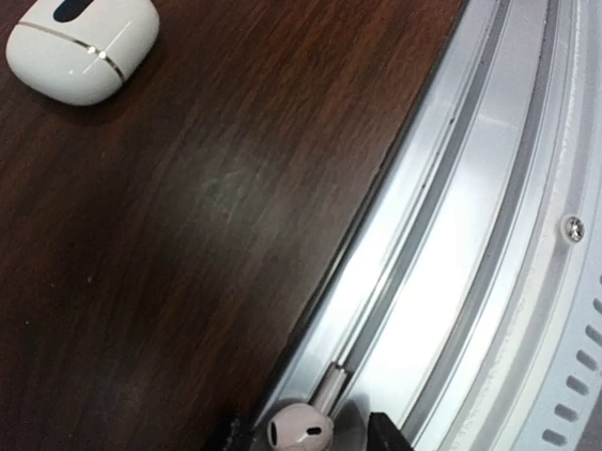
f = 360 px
Is it the spot at (91, 369) or the spot at (564, 117) that's closer to the camera? Answer: From the camera's viewpoint, the closer of the spot at (91, 369) and the spot at (564, 117) is the spot at (91, 369).
I'd like the distance from the camera to the spot at (155, 199). Answer in metres. A rough figure will do. Answer: Measured from the camera, the spot at (155, 199) is 0.10 m away.
what depth is the spot at (53, 138) at
Answer in metres. A rough figure will do. Answer: The z-distance from the camera to the spot at (53, 138) is 0.10 m.
How far is the spot at (326, 414) from the spot at (53, 138)? Answer in metres. A rough figure will do. Answer: The Euclidean distance from the spot at (326, 414) to the spot at (53, 138) measures 0.12 m.
What distance separates the spot at (367, 403) from the camera? Answer in metres. A rough figure will do. Answer: From where the picture was taken, the spot at (367, 403) is about 0.10 m away.
